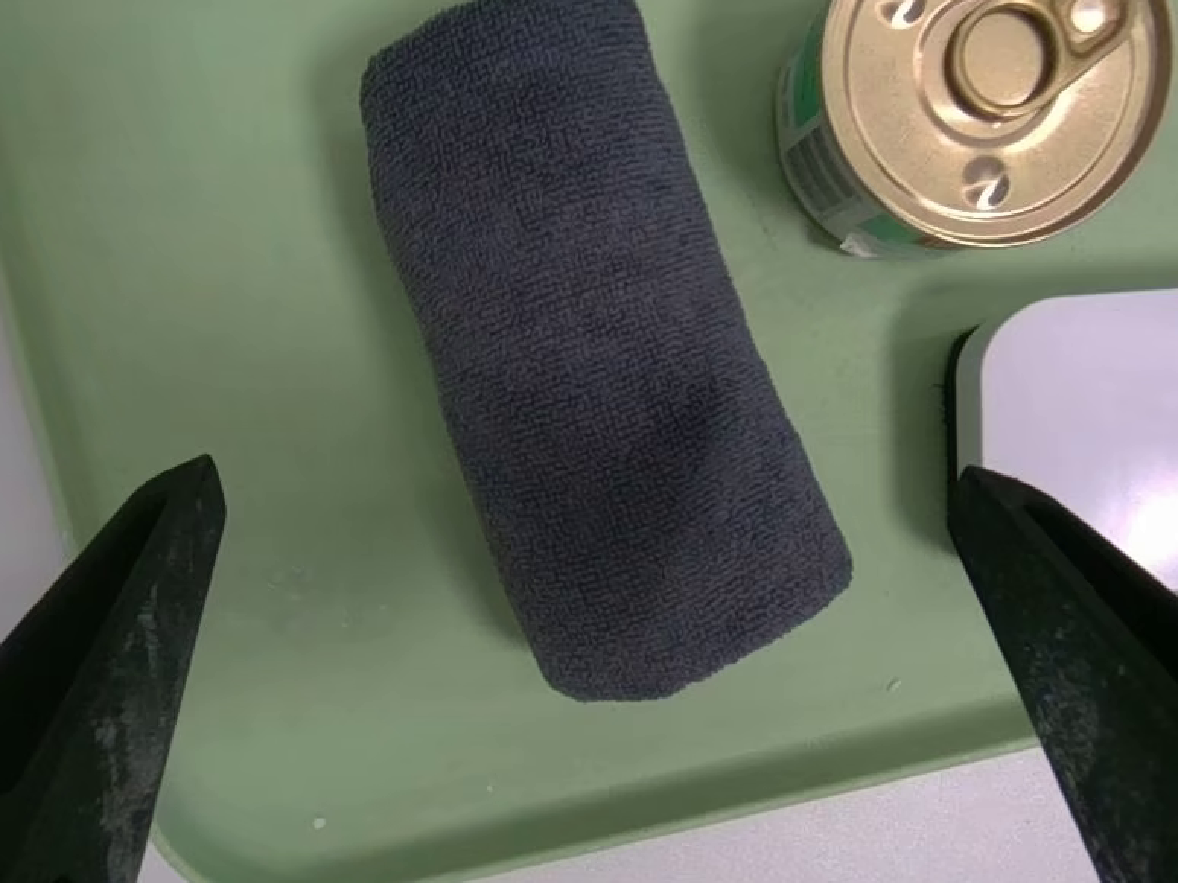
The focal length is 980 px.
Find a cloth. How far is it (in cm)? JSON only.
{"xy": [604, 367], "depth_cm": 16.5}
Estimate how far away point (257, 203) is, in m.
0.21
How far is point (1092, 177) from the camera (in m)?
0.18
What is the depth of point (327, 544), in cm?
21.5
